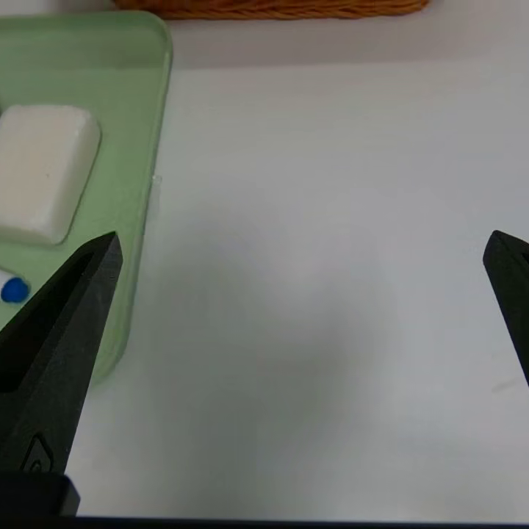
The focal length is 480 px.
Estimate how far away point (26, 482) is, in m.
0.058
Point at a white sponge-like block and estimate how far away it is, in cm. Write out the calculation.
Position in the image: (29, 181)
Opposite edges: (8, 237), (57, 105)
Apparent size = sqrt((57 - 8)^2 + (237 - 105)^2) = 141 px
Physical size: about 8.7 cm
Depth = focal length * physical size / apparent size = 480 * 8.7 / 141 = 29.6 cm
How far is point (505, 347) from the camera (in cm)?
24.4
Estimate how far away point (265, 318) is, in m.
0.264
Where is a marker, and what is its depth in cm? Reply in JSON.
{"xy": [3, 285], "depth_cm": 27.0}
